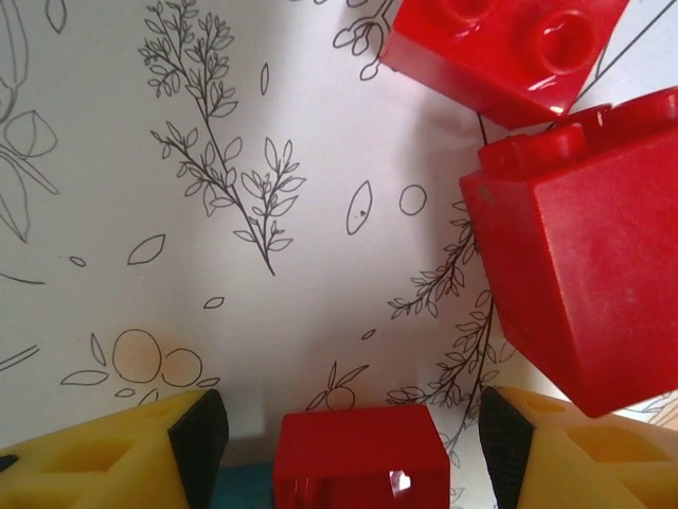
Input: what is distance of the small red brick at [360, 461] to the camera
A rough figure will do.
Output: 0.08 metres.
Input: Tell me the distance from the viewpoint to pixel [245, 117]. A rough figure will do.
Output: The camera is 0.08 metres from pixel [245, 117].
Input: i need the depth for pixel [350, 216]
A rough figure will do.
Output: About 0.09 metres.
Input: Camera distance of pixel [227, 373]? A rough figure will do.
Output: Approximately 0.09 metres.
